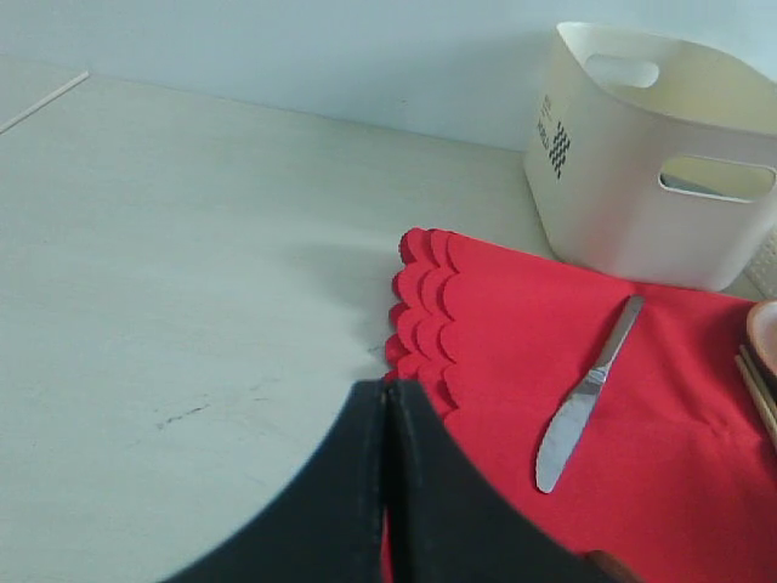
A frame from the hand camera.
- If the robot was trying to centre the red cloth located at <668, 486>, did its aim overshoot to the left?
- yes
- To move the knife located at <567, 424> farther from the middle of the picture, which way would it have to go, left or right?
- right
